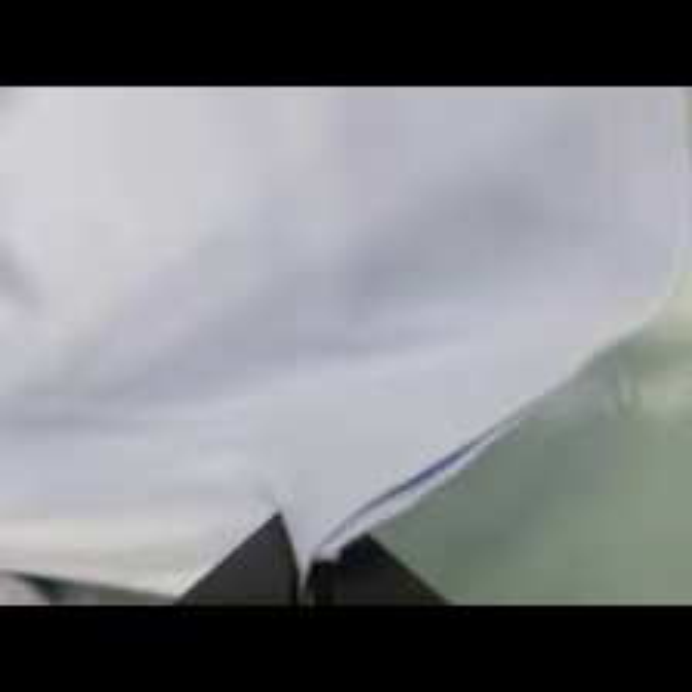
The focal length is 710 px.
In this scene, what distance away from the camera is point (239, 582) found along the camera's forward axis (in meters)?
0.14
